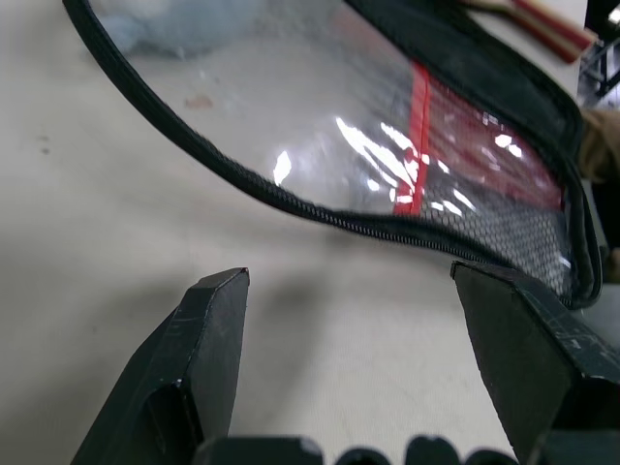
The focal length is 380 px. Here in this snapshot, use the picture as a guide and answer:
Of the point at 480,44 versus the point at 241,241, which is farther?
the point at 480,44

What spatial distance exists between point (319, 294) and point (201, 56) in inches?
4.78

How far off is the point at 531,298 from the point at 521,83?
10.30 inches

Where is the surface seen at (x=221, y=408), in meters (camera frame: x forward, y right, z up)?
(0.074, -0.017, -0.034)

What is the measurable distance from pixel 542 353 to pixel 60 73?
183 mm

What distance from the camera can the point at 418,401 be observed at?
144mm

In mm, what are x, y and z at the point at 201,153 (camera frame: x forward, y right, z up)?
(109, -31, 23)

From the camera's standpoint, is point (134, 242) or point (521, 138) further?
point (521, 138)

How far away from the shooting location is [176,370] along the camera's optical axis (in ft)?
0.202

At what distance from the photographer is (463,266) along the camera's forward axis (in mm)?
103

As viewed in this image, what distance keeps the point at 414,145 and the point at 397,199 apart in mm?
38

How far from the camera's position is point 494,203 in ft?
0.642

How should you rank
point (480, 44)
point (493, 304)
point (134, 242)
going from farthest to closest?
1. point (480, 44)
2. point (134, 242)
3. point (493, 304)

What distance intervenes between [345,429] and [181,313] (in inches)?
3.38

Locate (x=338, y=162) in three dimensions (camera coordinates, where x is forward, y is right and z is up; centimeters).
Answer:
(17.9, 1.3, 3.3)

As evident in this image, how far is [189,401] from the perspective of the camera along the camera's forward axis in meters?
0.061

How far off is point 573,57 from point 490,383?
407mm

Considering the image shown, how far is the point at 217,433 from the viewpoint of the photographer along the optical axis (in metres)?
0.071

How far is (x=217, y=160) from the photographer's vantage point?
0.360 feet

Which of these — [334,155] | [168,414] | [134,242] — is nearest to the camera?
[168,414]

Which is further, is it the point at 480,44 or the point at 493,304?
the point at 480,44

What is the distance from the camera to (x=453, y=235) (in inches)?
6.42

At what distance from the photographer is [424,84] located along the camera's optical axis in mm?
227
